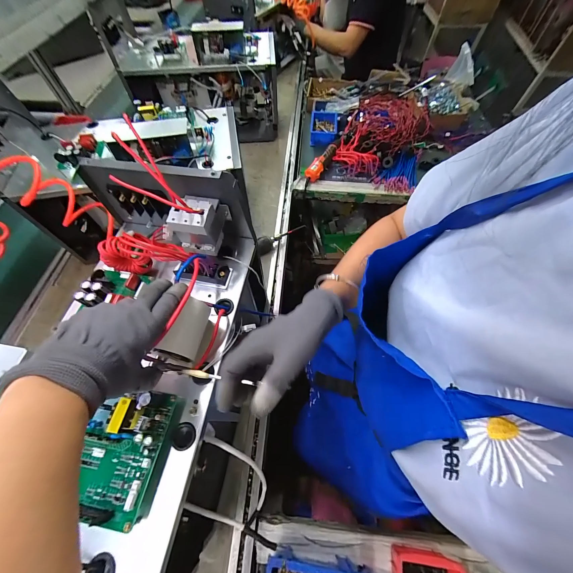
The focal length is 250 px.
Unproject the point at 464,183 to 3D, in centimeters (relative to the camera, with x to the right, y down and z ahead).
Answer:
(17.1, -9.9, 24.1)

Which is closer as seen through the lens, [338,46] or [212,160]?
[212,160]

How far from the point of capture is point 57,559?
10.6 centimetres

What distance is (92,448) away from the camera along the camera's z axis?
280 mm

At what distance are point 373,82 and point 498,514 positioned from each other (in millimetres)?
1329

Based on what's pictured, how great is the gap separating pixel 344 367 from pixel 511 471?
0.993ft

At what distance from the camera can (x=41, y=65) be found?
97.2cm

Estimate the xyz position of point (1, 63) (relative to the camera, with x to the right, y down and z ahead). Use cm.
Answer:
(-67.6, -52.8, 59.3)

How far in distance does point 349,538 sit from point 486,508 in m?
0.43

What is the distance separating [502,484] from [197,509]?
0.40m

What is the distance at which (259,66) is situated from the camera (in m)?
0.82

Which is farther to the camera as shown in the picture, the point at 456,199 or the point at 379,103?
the point at 379,103

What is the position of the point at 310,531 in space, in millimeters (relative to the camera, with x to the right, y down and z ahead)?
(42, 422, 430)

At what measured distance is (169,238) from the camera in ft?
1.38

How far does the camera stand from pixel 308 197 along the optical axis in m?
0.87

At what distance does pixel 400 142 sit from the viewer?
86.1 cm

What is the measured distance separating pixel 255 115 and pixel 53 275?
89.6 centimetres

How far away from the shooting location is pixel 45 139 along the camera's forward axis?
620 millimetres

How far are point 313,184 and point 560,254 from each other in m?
0.78

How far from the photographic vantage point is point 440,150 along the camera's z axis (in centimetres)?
93.1

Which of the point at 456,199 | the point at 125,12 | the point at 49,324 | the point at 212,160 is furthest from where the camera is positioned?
the point at 125,12

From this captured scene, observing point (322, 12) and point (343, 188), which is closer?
point (343, 188)

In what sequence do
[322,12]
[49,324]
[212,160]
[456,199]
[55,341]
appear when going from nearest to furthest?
[55,341] → [456,199] → [212,160] → [49,324] → [322,12]
